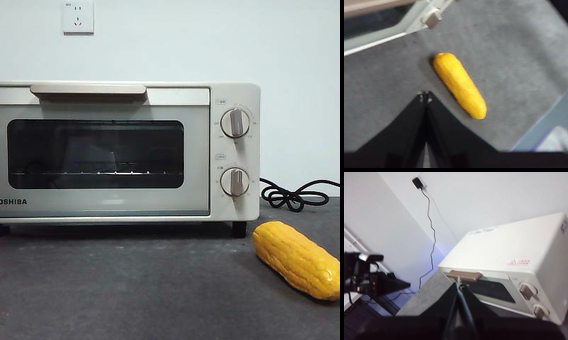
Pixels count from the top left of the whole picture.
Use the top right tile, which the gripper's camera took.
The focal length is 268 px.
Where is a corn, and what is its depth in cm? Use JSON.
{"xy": [459, 85], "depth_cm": 47.2}
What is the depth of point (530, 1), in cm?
85.4
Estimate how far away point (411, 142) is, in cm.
8.6
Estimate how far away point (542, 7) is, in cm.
87.4
